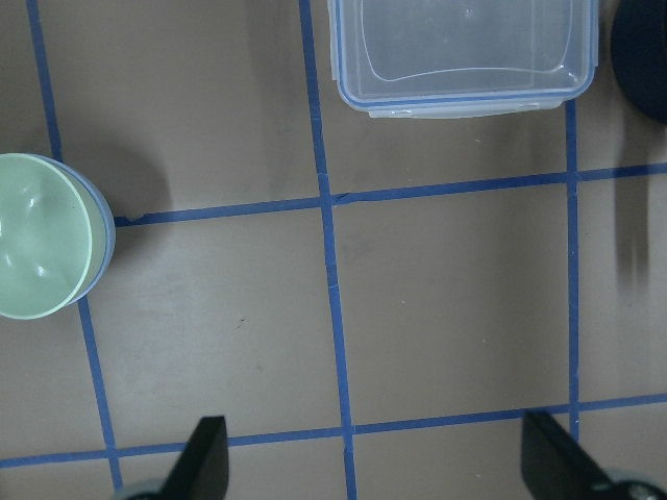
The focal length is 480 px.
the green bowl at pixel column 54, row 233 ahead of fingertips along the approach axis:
29.9 centimeters
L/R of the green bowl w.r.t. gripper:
Left
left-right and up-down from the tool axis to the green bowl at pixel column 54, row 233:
Left 27.8 centimeters, then up 4.6 centimeters
